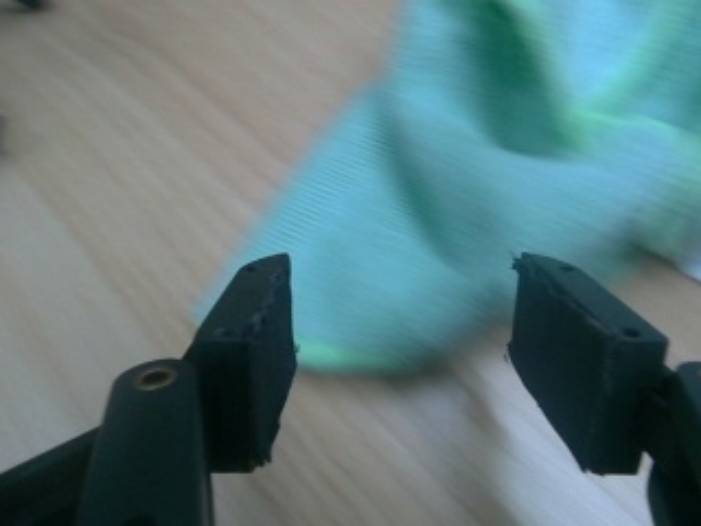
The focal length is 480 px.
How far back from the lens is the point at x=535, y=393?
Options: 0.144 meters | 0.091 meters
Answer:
0.091 meters
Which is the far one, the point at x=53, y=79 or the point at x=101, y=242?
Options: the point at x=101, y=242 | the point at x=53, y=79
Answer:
the point at x=53, y=79
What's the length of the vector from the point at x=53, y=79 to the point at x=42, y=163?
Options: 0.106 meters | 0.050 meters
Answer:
0.050 meters
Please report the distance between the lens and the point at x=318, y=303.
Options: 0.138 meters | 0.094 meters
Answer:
0.138 meters
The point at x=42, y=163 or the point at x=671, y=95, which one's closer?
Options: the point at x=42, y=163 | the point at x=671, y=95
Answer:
the point at x=671, y=95
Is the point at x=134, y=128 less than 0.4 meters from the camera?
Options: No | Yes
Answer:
Yes
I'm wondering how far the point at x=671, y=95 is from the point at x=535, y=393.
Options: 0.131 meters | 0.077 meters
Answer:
0.131 meters
